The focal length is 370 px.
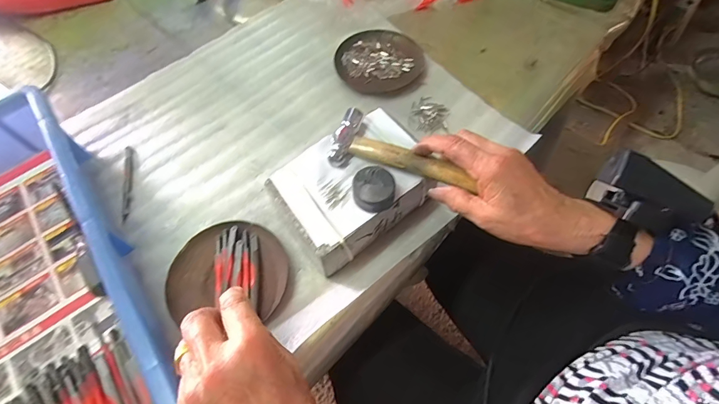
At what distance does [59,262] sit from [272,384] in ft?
1.015

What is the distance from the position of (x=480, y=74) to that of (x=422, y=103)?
0.090 m

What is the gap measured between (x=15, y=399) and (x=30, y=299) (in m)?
0.129

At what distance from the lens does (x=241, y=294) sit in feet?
0.864

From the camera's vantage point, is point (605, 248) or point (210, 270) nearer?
point (605, 248)

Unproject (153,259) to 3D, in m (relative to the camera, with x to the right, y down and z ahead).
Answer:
(-0.208, 0.058, 0.379)

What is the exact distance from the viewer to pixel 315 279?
0.369 meters

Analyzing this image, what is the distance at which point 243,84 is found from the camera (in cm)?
51.0

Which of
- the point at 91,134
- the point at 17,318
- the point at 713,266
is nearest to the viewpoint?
the point at 713,266

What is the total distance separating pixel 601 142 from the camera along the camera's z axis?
3.496 ft

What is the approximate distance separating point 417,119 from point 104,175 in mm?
375

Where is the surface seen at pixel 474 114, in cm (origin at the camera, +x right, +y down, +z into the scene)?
(14.1, -10.8, 45.9)

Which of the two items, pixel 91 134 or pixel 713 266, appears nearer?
pixel 713 266

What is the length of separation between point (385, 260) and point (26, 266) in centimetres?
37.0

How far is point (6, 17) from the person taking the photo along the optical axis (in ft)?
1.956

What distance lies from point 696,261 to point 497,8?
0.432 meters

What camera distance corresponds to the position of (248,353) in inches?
8.67

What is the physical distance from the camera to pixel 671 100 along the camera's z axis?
1.151 m

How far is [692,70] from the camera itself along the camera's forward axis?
116.7 centimetres

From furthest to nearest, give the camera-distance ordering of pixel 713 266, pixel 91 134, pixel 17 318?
pixel 91 134, pixel 17 318, pixel 713 266

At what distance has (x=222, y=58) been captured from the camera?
1.720ft

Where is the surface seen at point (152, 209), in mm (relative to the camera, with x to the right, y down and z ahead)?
(-228, 8, 413)

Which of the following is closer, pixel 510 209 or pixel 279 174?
pixel 510 209
